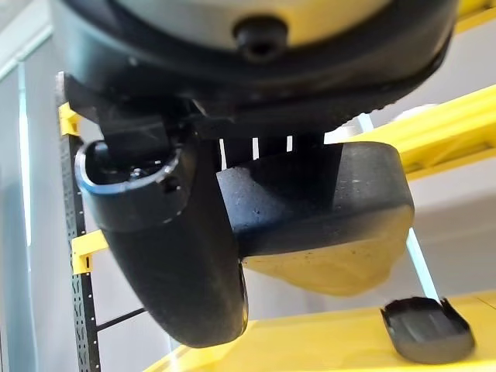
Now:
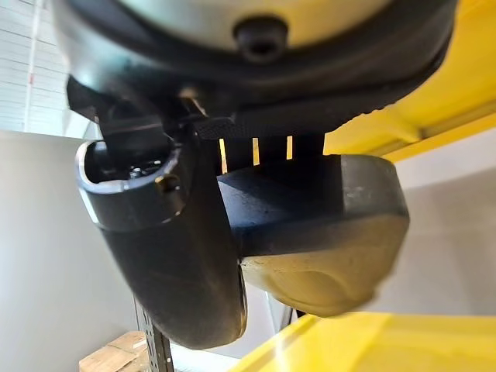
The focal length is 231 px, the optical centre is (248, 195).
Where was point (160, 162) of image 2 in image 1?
on the gripper
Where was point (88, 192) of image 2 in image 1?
on the gripper
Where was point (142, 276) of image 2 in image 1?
on the gripper
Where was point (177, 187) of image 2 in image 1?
on the gripper
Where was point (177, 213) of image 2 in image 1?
on the gripper
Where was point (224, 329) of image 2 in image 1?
on the gripper
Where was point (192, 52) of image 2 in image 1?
on the gripper
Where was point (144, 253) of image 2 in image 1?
on the gripper
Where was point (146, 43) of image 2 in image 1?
on the gripper
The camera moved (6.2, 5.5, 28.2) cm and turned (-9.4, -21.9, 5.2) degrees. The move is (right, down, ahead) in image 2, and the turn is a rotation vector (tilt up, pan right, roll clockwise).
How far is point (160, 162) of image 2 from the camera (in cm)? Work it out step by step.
Same point in image 1: it moves with the camera, so can't triangulate
Depth by eye ≈ 5.7 cm
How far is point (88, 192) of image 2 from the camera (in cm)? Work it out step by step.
Same point in image 1: it moves with the camera, so can't triangulate
Depth by eye ≈ 5.5 cm
